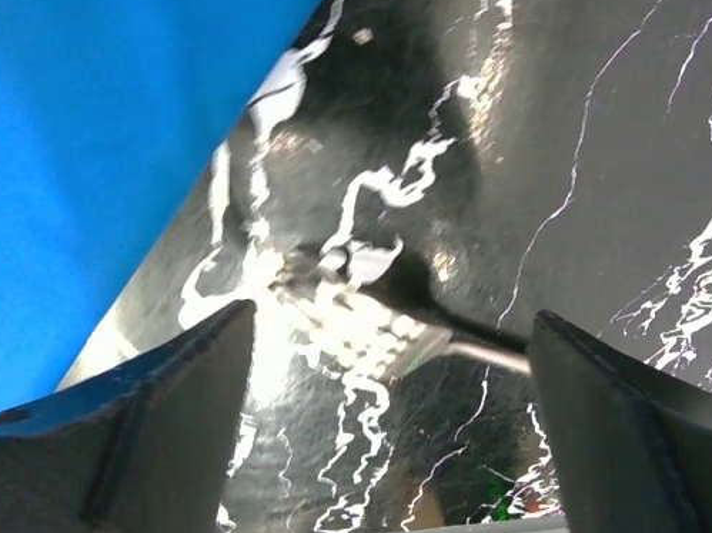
Between the point at (577, 530) and the point at (484, 459), the one closer to the camera is the point at (577, 530).
A straight line from the point at (567, 376) to the point at (213, 354) would be 7.5 cm long.
The z-distance from the camera to the point at (317, 57) is 12.2 cm.
From the camera's viewpoint, the closer of the point at (567, 376) and the point at (674, 317) is the point at (567, 376).
Of the point at (213, 354) and the point at (599, 381), the camera is farther from the point at (213, 354).
